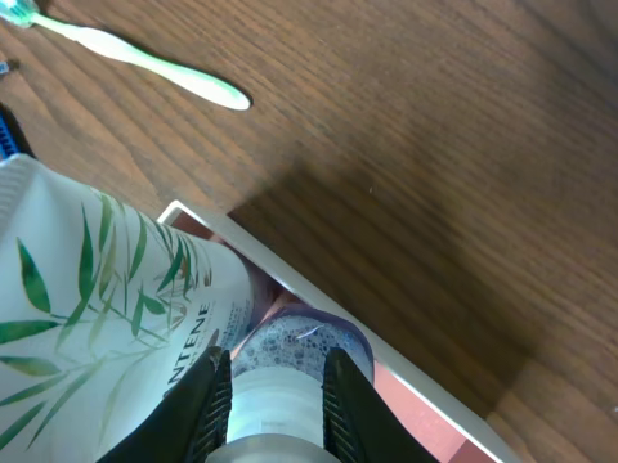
depth at the point at <286, 245> ... 25.0 cm.
the point at <465, 184> depth value ... 24.9 cm.
depth at the point at <581, 395> ... 24.4 cm.
sensor-to-point at <598, 86> distance ... 24.8 cm.
the point at <600, 31> camera depth ... 24.9 cm.
point-to-point distance the point at <581, 395>–the point at <286, 245> ... 18.4 cm.
